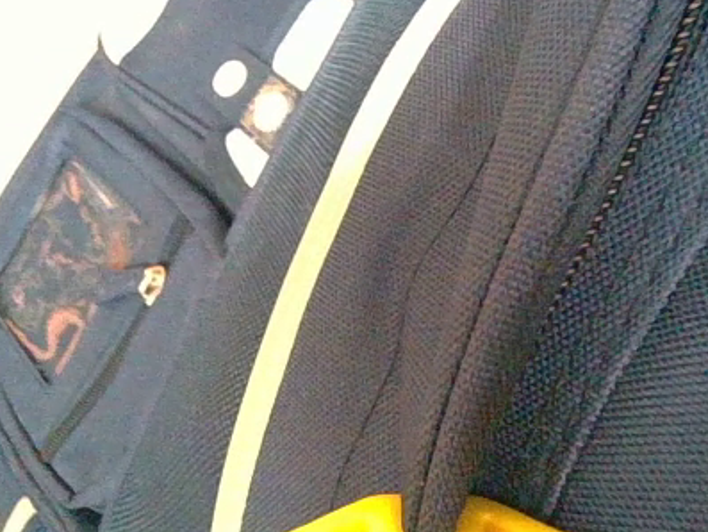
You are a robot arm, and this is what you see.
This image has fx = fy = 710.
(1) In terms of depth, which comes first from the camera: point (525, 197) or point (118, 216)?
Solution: point (525, 197)
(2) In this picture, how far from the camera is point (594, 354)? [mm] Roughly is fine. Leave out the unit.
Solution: 80
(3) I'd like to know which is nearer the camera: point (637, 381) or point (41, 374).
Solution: point (637, 381)
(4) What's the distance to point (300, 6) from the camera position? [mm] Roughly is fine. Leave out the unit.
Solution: 271
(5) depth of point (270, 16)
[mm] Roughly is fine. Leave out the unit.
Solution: 276
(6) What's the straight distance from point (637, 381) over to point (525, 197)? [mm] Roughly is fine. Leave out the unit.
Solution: 25
